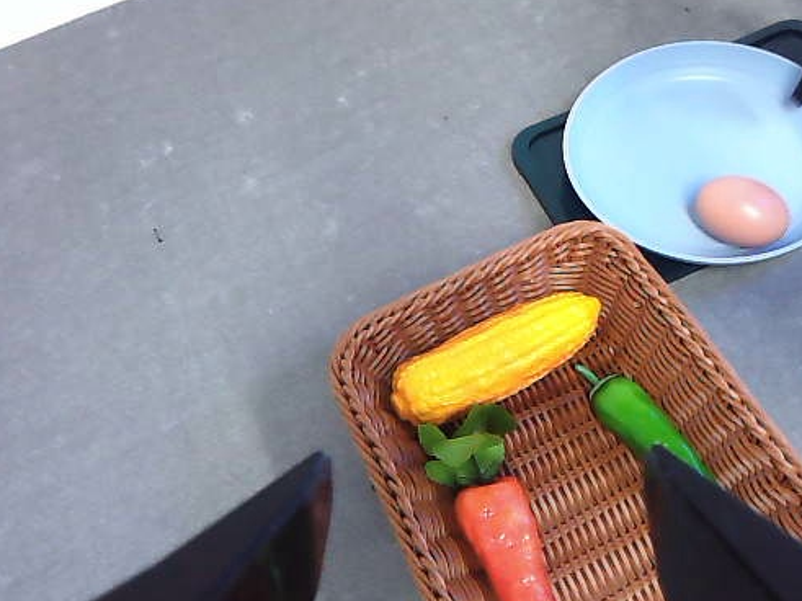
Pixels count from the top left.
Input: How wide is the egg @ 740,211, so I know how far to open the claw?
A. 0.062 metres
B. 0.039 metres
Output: A
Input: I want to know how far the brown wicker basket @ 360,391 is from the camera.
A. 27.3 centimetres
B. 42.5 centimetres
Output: B
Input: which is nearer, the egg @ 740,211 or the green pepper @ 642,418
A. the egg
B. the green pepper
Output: B
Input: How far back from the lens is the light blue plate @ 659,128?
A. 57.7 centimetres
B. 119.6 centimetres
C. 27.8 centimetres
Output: A
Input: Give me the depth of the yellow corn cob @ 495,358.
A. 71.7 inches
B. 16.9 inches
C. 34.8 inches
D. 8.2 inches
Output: B
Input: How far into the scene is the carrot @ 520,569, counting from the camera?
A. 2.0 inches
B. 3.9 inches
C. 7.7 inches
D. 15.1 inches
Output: D
